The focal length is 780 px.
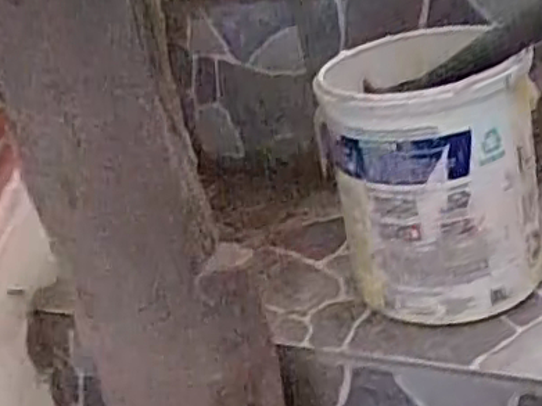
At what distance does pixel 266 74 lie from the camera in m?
0.900

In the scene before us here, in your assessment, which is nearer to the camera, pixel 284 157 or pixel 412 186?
pixel 412 186

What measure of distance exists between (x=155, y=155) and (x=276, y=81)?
0.369m

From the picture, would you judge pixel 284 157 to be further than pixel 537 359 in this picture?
Yes

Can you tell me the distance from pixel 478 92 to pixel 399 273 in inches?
6.25

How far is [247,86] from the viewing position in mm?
888

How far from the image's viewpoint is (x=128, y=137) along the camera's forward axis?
536mm

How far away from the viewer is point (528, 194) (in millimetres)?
616

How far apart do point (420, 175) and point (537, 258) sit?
0.154 meters

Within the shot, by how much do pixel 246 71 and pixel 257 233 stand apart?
0.629 feet

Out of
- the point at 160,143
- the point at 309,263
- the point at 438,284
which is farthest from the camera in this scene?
the point at 309,263

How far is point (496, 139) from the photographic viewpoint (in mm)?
568

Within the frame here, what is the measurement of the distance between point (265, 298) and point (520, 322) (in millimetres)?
229

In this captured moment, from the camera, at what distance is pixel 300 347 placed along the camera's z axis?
644 millimetres

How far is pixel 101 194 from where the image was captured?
58.2 cm

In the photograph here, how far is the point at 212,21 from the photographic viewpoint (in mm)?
838

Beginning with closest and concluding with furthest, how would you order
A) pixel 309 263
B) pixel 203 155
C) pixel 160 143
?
pixel 160 143 → pixel 309 263 → pixel 203 155

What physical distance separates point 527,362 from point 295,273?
24.1 cm

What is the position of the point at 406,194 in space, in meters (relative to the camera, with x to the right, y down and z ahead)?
(0.103, -0.006, 0.588)

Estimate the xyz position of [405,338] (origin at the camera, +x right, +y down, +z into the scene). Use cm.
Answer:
(10.9, 11.0, 62.9)

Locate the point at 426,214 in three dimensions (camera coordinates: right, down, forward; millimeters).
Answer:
(119, 8, 591)

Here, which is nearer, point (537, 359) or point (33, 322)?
point (537, 359)

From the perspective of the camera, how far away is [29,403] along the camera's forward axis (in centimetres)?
76.4
